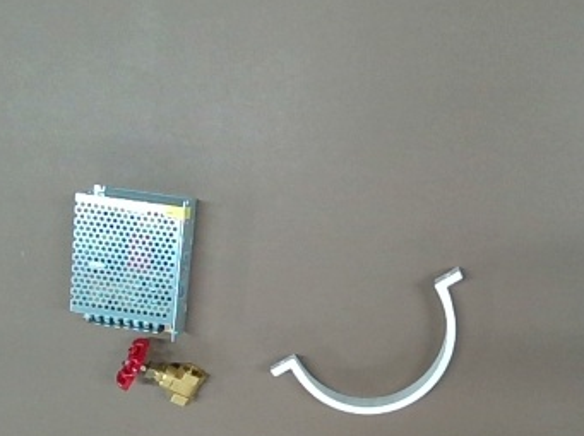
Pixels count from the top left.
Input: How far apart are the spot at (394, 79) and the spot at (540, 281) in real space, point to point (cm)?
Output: Roughly 22.6 cm.
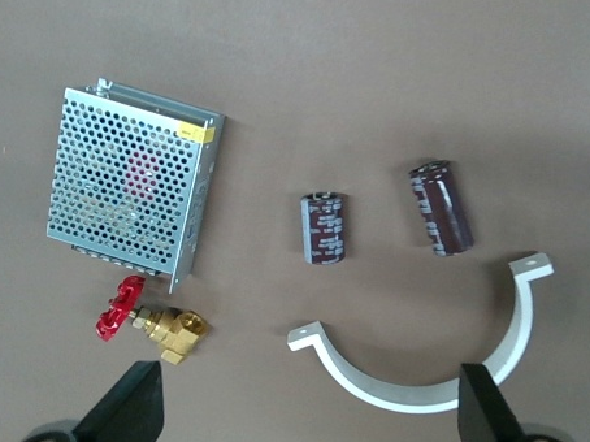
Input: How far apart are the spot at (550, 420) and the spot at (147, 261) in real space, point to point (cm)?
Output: Roughly 33.3 cm.
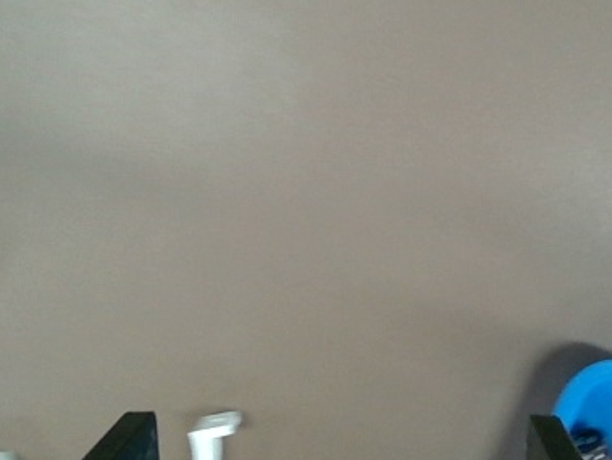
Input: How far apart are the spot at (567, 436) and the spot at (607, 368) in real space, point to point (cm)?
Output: Roughly 31.4 cm.
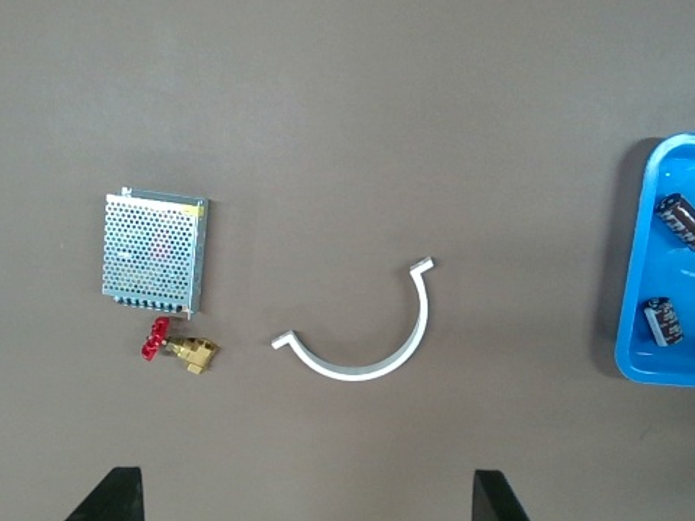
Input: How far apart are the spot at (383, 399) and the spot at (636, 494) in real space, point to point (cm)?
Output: Roughly 32.6 cm.
